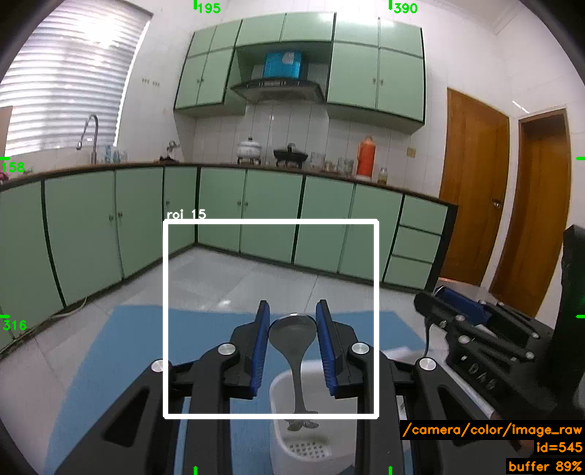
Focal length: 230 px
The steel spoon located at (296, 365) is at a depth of 11 cm.
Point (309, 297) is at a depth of 145 cm.
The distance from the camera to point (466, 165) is 162 cm.
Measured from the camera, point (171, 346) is 27 cm away.
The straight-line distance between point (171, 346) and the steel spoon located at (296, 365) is 25 cm.
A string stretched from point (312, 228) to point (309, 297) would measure 51 cm.
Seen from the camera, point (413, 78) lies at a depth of 118 cm.
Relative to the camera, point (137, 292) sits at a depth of 115 cm.
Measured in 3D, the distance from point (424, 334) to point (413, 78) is 185 cm.
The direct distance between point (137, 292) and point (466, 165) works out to 295 cm.
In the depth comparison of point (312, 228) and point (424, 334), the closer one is point (424, 334).
